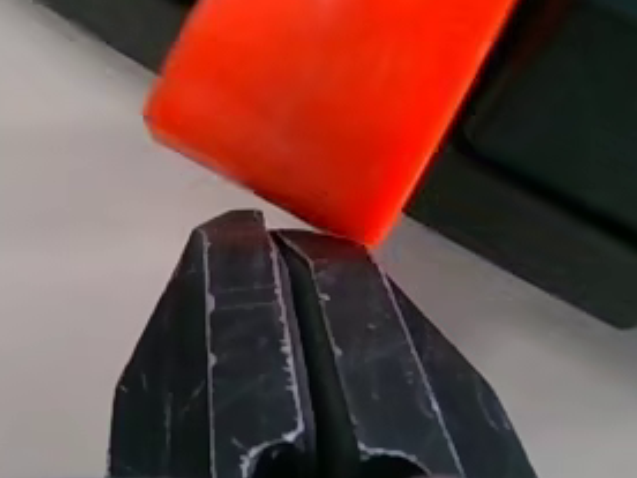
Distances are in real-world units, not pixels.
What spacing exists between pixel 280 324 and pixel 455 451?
1.7cm

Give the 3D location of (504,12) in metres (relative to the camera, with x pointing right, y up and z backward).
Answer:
(0.017, 0.021, -0.085)

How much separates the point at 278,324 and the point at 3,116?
76 millimetres

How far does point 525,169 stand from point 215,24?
47 mm

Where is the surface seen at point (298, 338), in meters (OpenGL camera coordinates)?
(-0.002, -0.008, -0.075)

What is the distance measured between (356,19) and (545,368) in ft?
0.24

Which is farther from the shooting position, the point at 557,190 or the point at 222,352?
the point at 557,190

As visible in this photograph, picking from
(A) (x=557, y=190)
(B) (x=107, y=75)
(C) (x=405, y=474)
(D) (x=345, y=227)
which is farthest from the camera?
(B) (x=107, y=75)

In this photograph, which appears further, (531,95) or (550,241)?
(550,241)

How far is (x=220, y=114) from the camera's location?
0.08m

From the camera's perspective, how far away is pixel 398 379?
0.07 metres

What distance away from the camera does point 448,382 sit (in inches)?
2.82

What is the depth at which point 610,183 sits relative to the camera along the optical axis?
10.8cm

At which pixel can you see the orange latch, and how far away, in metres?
[354,28], 0.081 metres

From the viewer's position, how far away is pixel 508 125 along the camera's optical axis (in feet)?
0.35

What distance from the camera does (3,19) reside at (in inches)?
5.42

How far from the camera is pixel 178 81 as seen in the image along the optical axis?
8.4cm

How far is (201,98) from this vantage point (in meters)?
0.08
